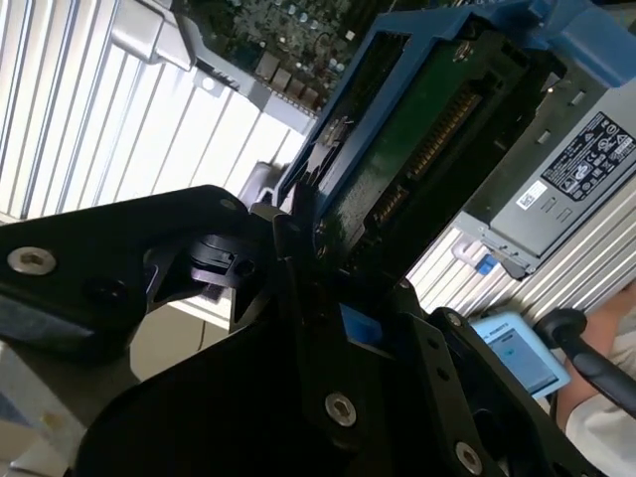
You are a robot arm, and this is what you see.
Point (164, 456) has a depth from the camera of 5.6 cm.
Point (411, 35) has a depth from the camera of 13.0 cm.
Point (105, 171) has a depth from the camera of 51.0 cm.
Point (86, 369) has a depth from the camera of 6.5 cm.
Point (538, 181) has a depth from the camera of 33.9 cm.
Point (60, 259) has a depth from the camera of 7.0 cm.
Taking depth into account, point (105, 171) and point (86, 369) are 51.6 cm apart.
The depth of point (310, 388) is 6.8 cm.
